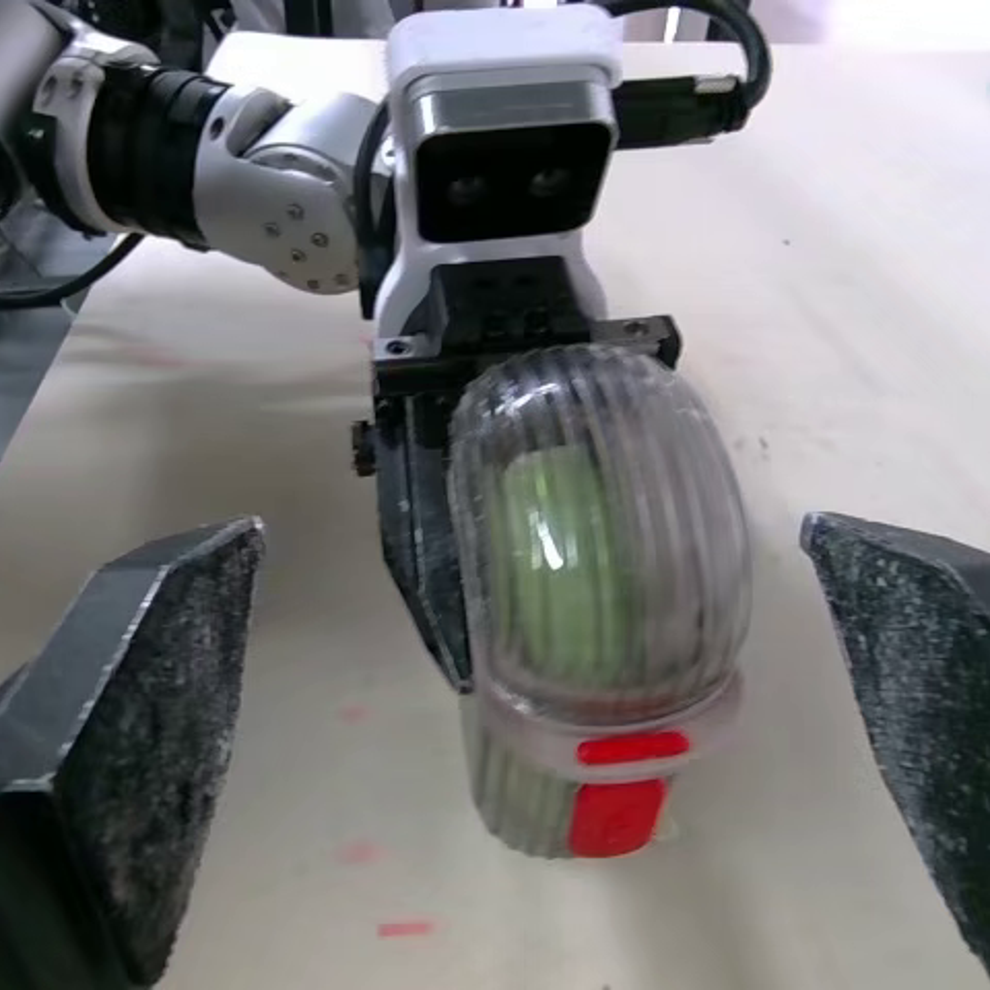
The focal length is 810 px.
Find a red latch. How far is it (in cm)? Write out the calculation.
Location: (621, 811)
Edges: (572, 818), (656, 818)
Apparent size = 656 − 572 = 84 px
Real size ≈ 1.6 cm
Depth = focal length × real size ÷ apparent size = 810 × 1.6 ÷ 84 = 15.4 cm
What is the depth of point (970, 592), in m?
0.072
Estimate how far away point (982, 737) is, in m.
0.069
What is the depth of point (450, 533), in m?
0.162
